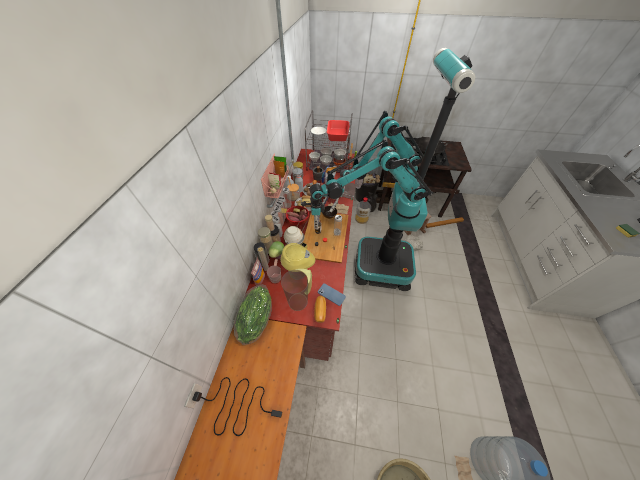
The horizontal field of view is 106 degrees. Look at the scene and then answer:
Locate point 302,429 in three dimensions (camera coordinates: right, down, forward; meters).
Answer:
(-0.124, 1.345, 1.722)

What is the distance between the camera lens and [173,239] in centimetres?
80.3

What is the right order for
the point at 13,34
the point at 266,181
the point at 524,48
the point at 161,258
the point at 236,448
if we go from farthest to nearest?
the point at 524,48 > the point at 266,181 > the point at 236,448 > the point at 161,258 > the point at 13,34

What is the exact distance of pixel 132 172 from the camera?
24.77 inches

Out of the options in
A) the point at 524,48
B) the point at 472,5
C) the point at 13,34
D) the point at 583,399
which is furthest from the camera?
the point at 524,48

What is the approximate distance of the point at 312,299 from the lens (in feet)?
4.788

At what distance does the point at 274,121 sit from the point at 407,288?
1855 mm

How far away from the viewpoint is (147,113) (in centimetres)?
65.2

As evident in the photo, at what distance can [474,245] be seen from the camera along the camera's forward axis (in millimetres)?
2768

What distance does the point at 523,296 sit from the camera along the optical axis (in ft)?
7.783

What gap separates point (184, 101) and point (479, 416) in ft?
8.404

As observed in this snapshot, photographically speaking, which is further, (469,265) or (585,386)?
(469,265)

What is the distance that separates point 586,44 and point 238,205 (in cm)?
314.4

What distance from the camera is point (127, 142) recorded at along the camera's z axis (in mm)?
605

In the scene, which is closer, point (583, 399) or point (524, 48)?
point (583, 399)

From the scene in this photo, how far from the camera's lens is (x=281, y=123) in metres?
1.780

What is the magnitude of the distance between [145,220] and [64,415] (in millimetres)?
469

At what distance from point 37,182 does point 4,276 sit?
6.72 inches

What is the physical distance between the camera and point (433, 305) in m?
2.311

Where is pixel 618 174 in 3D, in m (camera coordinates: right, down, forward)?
(2.598, -0.570, 2.110)

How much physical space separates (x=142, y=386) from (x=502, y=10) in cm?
331.5

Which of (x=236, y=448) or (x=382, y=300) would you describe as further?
(x=382, y=300)

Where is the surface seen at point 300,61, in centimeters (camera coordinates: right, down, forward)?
(-16.8, -153.5, 208.6)
